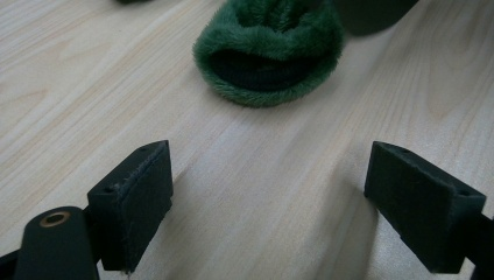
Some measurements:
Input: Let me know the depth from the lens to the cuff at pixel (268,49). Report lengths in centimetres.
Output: Looks like 10.8 centimetres.
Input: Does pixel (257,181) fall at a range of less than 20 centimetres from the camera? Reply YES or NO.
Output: YES.
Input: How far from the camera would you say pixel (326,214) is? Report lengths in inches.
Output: The depth is 3.9 inches.
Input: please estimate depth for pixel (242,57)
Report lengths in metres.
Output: Roughly 0.115 metres from the viewpoint.
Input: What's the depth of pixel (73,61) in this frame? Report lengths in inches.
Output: Somewhere near 5.4 inches.
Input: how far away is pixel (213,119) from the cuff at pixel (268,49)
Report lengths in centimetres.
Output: ~4.0 centimetres
